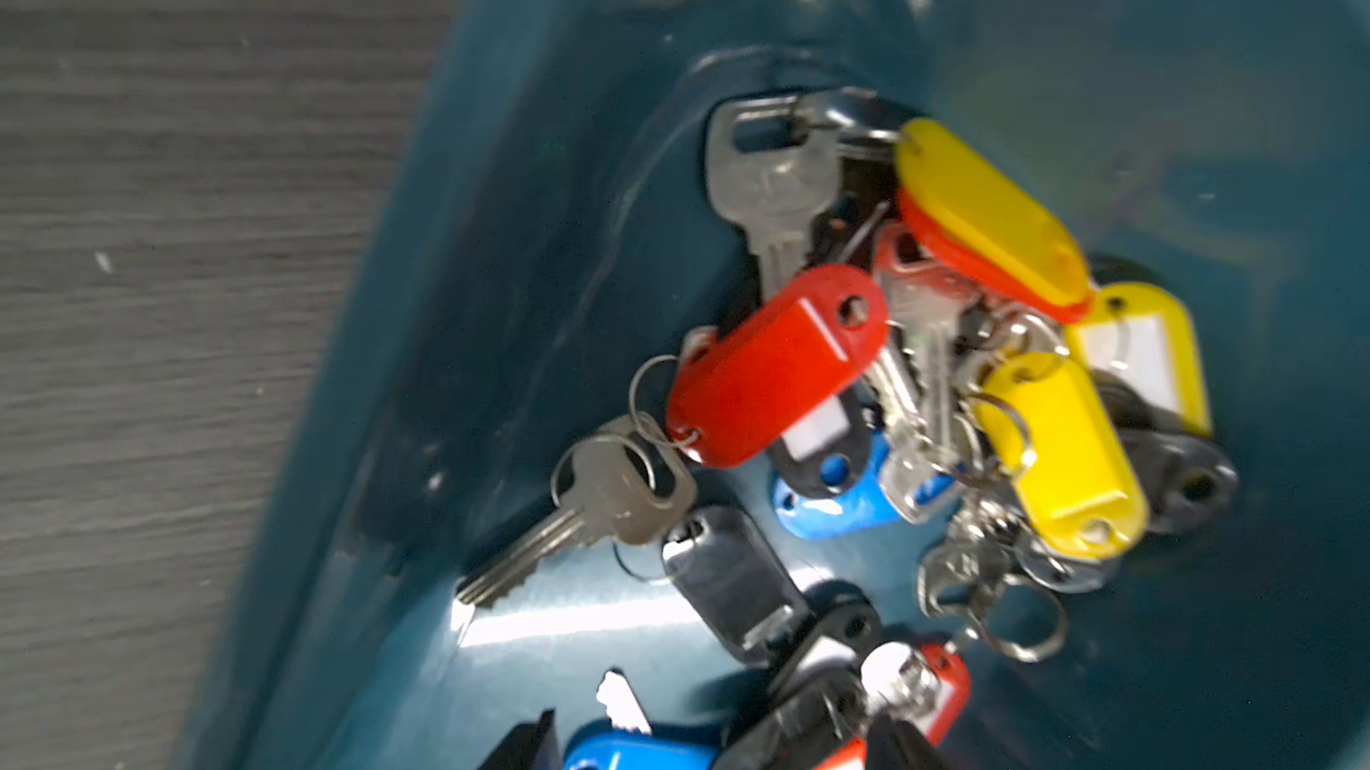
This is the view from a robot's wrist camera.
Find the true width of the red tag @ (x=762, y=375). approx. 20 millimetres
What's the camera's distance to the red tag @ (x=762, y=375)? approx. 103 millimetres
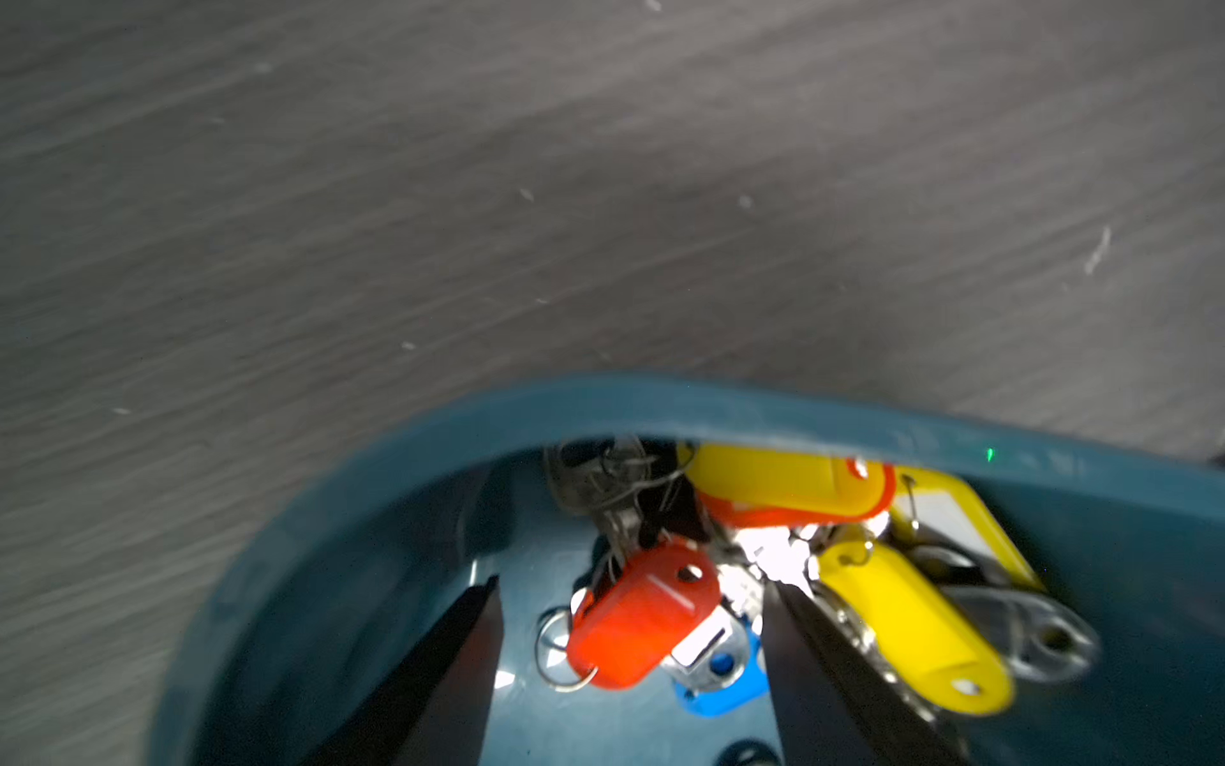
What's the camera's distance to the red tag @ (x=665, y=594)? approx. 97 millimetres
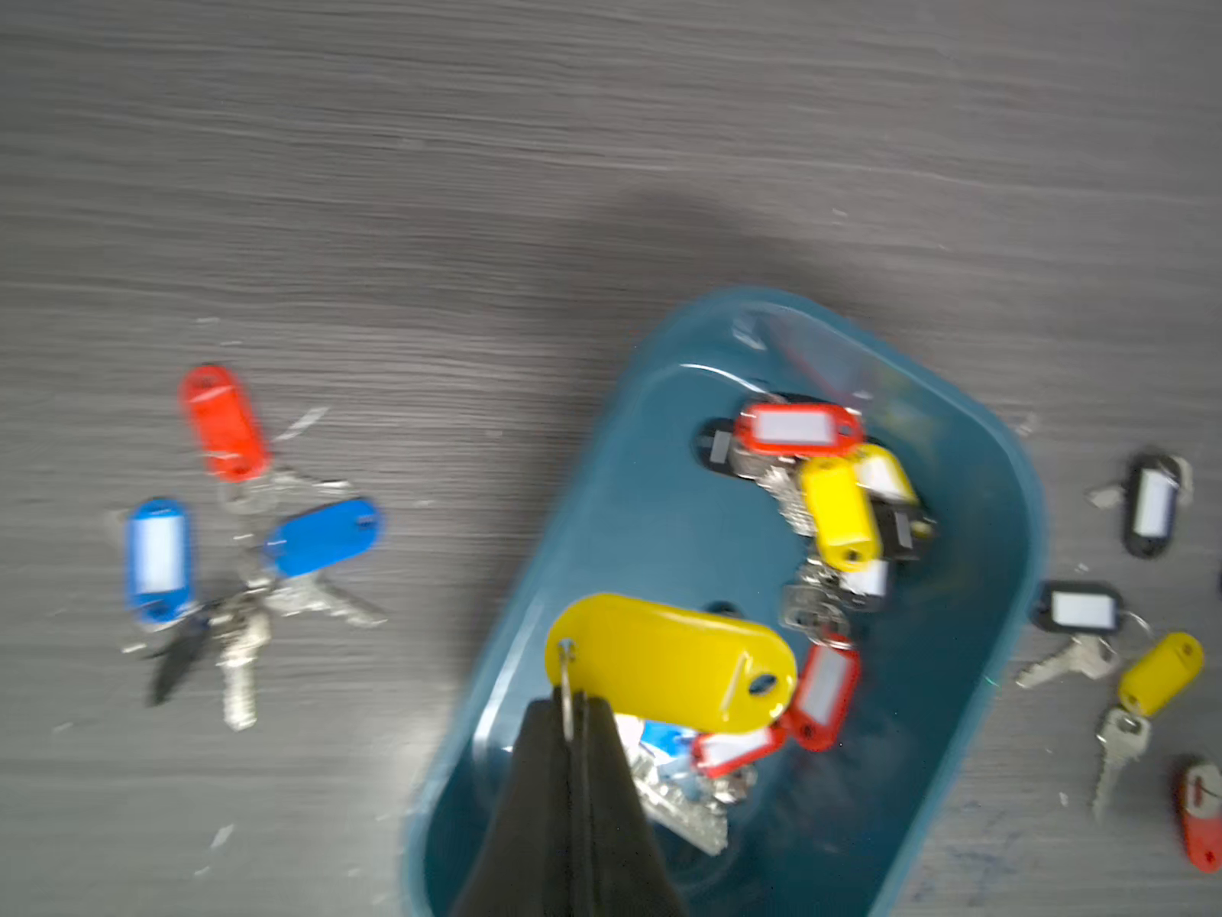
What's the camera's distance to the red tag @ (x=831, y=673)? approx. 226 millimetres
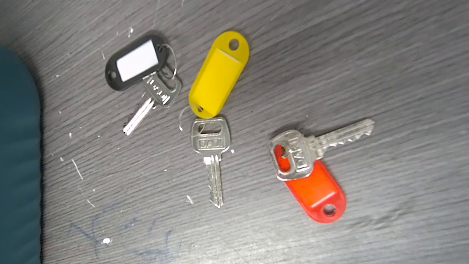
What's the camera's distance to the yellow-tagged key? approx. 160 millimetres
